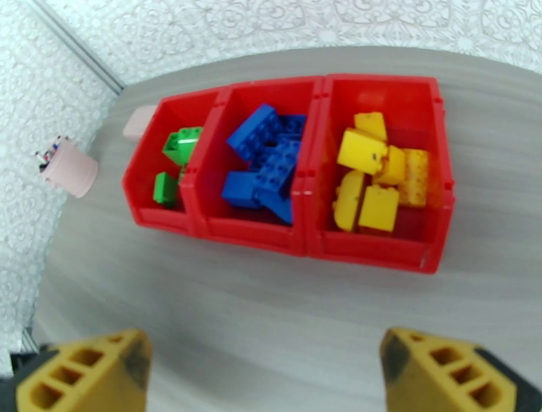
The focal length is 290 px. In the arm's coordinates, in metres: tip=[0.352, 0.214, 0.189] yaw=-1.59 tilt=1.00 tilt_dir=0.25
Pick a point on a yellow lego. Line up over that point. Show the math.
Yellow lego: at (347, 203)
Where the gripper would land: (345, 339)
Offset right in the picture ≈ 0.017 m
Offset up in the picture ≈ 0.119 m
Picture right, in the arm's axes = (cos(yaw), sin(yaw)) = (cos(-1.59), sin(-1.59)) = (-0.019, -1.000)
Picture up, in the arm's axes = (-sin(yaw), cos(yaw)) = (1.000, -0.019)
Move = offset right * picture right + offset up * picture up = 0.017 * (-0.019, -1.000) + 0.119 * (1.000, -0.019) = (0.119, -0.019) m
Goal = tip + move = (0.352, 0.214) + (0.119, -0.019) = (0.471, 0.195) m
Length of the move = sqrt(0.119^2 + (-0.019)^2) = 0.121 m
Already lined up (within 0.02 m)? 0.121 >= 0.02, so no
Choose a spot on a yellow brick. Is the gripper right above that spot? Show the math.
Yellow brick: at (362, 152)
Where the gripper would land: (345, 339)
Offset right in the picture ≈ 0.040 m
Offset up in the picture ≈ 0.159 m
Picture right, in the arm's axes = (cos(yaw), sin(yaw)) = (cos(-1.59), sin(-1.59)) = (-0.019, -1.000)
Picture up, in the arm's axes = (-sin(yaw), cos(yaw)) = (1.000, -0.019)
Move = offset right * picture right + offset up * picture up = 0.040 * (-0.019, -1.000) + 0.159 * (1.000, -0.019) = (0.158, -0.043) m
Goal = tip + move = (0.352, 0.214) + (0.158, -0.043) = (0.510, 0.171) m
Length of the move = sqrt(0.158^2 + (-0.043)^2) = 0.164 m
Lined up (within 0.02 m)? 0.164 >= 0.02, so no
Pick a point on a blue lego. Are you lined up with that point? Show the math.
Blue lego: at (260, 129)
Where the gripper would land: (345, 339)
Offset right in the picture ≈ -0.061 m
Offset up in the picture ≈ 0.217 m
Picture right, in the arm's axes = (cos(yaw), sin(yaw)) = (cos(-1.59), sin(-1.59)) = (-0.019, -1.000)
Picture up, in the arm's axes = (-sin(yaw), cos(yaw)) = (1.000, -0.019)
Move = offset right * picture right + offset up * picture up = -0.061 * (-0.019, -1.000) + 0.217 * (1.000, -0.019) = (0.218, 0.057) m
Goal = tip + move = (0.352, 0.214) + (0.218, 0.057) = (0.570, 0.271) m
Length of the move = sqrt(0.218^2 + 0.057^2) = 0.225 m
Lined up (within 0.02 m)? 0.225 >= 0.02, so no
